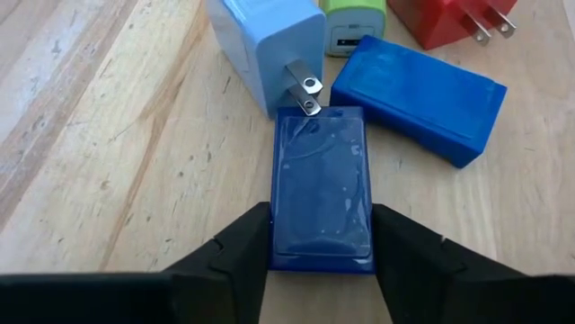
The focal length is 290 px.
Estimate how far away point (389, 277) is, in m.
0.084
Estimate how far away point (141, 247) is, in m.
0.108
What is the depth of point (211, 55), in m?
0.141
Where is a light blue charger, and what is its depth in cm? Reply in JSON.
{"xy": [270, 31], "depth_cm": 9.2}
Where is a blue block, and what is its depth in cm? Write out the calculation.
Pixel: (434, 102)
Edges: (348, 61), (490, 131)
Apparent size = sqrt((490 - 348)^2 + (131 - 61)^2) = 158 px
Actual size ≈ 5.9 cm
Depth = focal length * actual size / apparent size = 290 * 5.9 / 158 = 10.8 cm
